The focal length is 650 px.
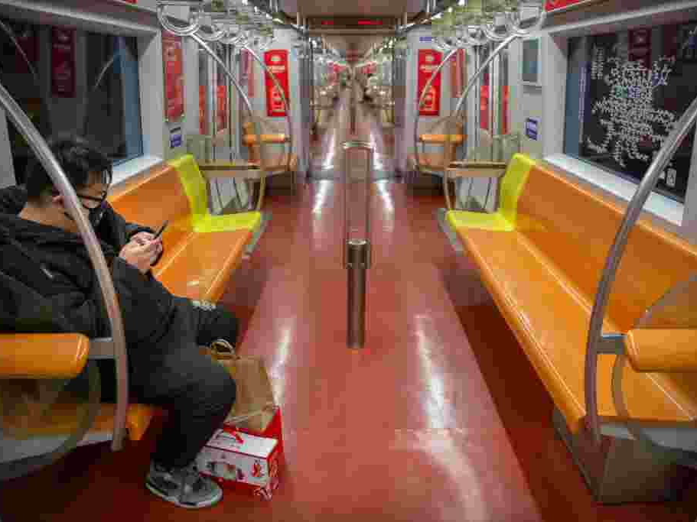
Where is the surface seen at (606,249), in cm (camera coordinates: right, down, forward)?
(127, -6, 317)

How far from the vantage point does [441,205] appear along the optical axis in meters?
7.76

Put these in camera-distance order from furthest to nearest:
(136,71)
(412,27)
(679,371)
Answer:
1. (412,27)
2. (136,71)
3. (679,371)

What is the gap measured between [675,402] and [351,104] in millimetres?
11311

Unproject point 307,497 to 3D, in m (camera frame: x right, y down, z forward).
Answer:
(-0.16, 0.93, 2.55)

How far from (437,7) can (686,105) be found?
4644mm

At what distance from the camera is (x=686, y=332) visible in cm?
199

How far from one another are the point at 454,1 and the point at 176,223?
360cm

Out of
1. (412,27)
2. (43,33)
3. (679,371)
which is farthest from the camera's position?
(412,27)

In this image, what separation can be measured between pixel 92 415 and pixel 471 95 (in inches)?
257

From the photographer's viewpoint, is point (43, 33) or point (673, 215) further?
point (43, 33)

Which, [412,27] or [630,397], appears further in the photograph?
[412,27]

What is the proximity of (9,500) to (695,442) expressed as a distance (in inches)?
99.6

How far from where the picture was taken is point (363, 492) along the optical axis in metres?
2.58

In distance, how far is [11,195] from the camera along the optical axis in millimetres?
2327

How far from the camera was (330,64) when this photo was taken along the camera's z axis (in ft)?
73.6

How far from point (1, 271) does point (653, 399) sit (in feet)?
7.42

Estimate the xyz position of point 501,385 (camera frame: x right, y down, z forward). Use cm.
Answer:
(81, 66, 343)

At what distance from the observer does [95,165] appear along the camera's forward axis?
216 cm

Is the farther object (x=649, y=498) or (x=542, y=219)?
(x=542, y=219)

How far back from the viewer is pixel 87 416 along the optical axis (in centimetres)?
215

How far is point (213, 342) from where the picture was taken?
9.04 ft

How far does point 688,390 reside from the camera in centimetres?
229
